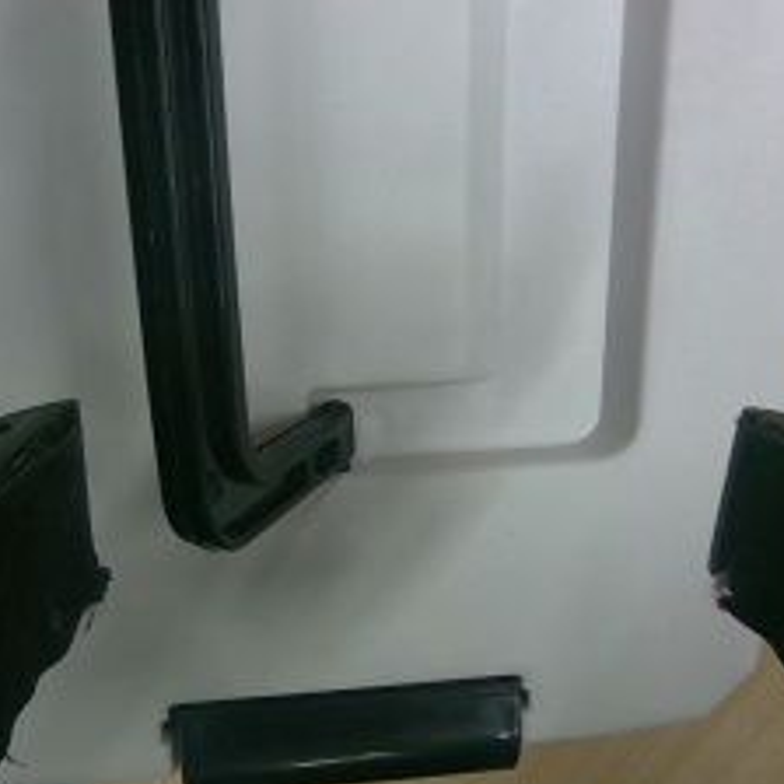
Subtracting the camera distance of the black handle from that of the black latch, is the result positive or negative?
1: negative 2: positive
2
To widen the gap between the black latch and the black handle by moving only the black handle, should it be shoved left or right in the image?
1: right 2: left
2
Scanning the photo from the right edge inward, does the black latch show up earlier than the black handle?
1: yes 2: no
1
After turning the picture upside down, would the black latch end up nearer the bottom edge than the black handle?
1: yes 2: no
2
